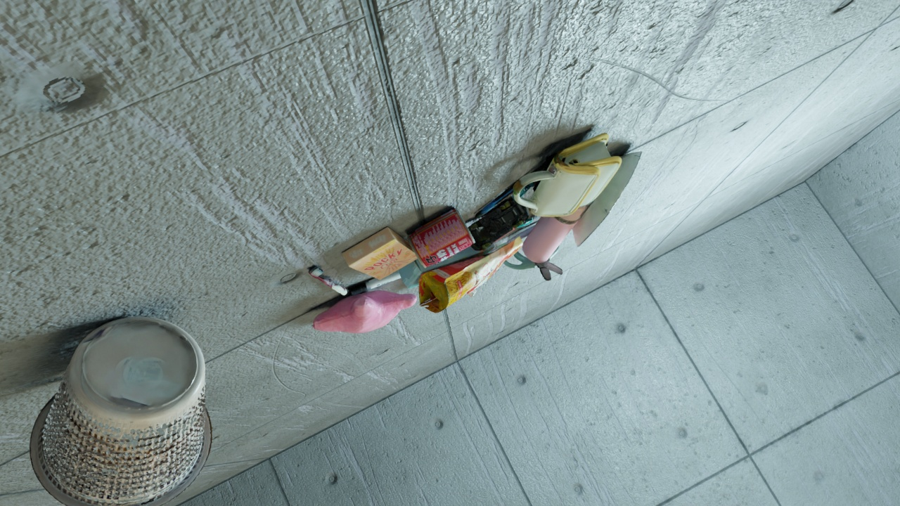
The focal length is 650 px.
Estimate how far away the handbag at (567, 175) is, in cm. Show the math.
Endpoints: (513, 199), (608, 138)
Physical size ≈ 18.4 cm
Size in the image = √((608 − 513)² + (199 − 138)²) = 113 px
Depth = focal length × physical size / size in the image = 650 × 18.4 / 113 = 105.8 cm
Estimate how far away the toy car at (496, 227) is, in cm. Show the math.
Endpoints: (471, 246), (527, 211)
Physical size ≈ 11.8 cm
Size in the image = √((527 − 471)² + (246 − 211)²) = 66 px
Depth = focal length × physical size / size in the image = 650 × 11.8 / 66 = 116.2 cm
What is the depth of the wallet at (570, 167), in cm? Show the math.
Endpoints: (533, 194), (616, 159)
Physical size ≈ 15.7 cm
Size in the image = √((616 − 533)² + (194 − 159)²) = 90 px
Depth = focal length × physical size / size in the image = 650 × 15.7 / 90 = 113.4 cm
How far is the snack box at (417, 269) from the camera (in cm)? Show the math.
Endpoints: (404, 284), (491, 246)
Physical size ≈ 17.6 cm
Size in the image = √((491 − 404)² + (284 − 246)²) = 95 px
Depth = focal length × physical size / size in the image = 650 × 17.6 / 95 = 120.4 cm
